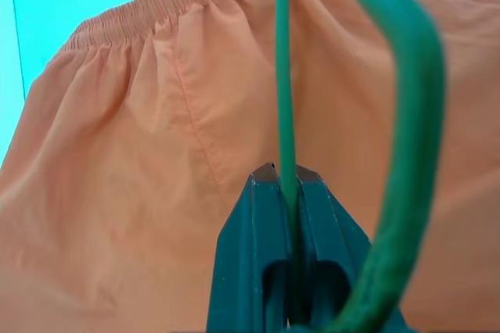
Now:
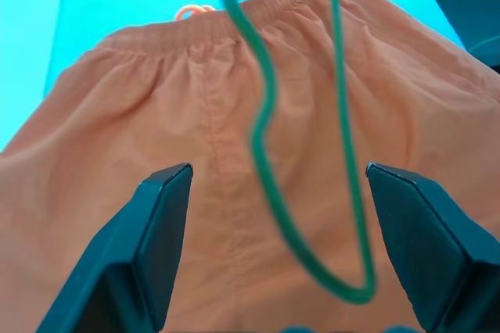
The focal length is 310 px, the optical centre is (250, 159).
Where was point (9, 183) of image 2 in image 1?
[7, 221]
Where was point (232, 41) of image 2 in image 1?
[200, 6]
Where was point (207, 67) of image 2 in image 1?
[175, 44]
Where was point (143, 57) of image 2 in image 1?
[107, 50]
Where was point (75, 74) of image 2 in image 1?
[41, 89]
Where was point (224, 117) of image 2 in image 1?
[206, 100]
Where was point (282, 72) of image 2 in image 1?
[262, 29]
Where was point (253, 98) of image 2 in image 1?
[234, 70]
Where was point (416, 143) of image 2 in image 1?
hidden
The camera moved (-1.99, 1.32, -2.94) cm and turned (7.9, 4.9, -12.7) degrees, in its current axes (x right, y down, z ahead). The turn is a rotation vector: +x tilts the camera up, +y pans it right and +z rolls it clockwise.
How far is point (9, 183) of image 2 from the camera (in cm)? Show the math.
Same point in image 1: (7, 221)
Lens distortion: small
Corrected for the turn = (7, 221) rotated by (-7.9, -4.9, 12.7) degrees = (-60, 208)
Shift in x = -60 - 9 = -69 px
Pixels from centre = -60 - 250 = -310 px
Depth = (focal length * move right - pixels from centre * move ahead) / shift = (310 * (-1.99) - (-310) * (-2.94)) / (-69) = (-616.9 - 911.4) / (-69) = -1528.3 / (-69) = 22.1 cm
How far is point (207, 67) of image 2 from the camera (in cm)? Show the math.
Same point in image 1: (175, 44)
Lens distortion: small
Corrected for the turn = (175, 44) rotated by (-7.9, -4.9, 12.7) degrees = (173, 72)
Shift in x = 173 - 207 = -34 px
Pixels from centre = 173 - 250 = -77 px
Depth = (focal length * move right - pixels from centre * move ahead) / shift = (310 * (-1.99) - (-77) * (-2.94)) / (-34) = (-616.9 - 226.38) / (-34) = -843.28 / (-34) = 24.8 cm
